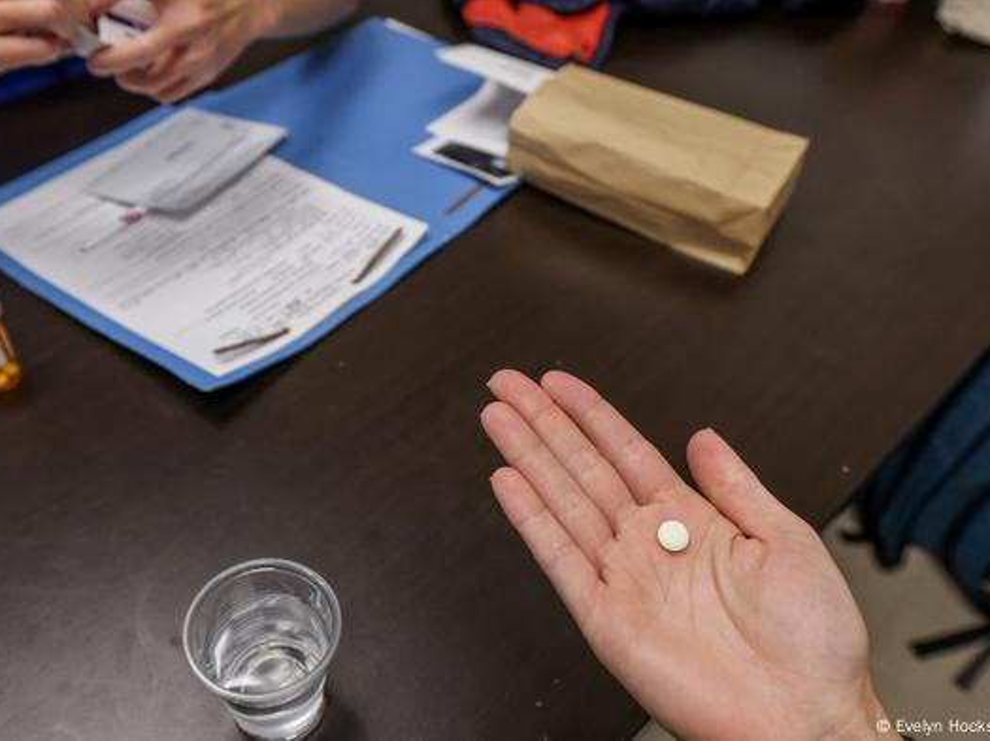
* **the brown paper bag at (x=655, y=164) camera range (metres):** 0.682
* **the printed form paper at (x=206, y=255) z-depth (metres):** 0.692
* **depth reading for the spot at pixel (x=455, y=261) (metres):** 0.698
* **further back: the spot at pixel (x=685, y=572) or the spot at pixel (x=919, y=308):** spot at pixel (x=919, y=308)
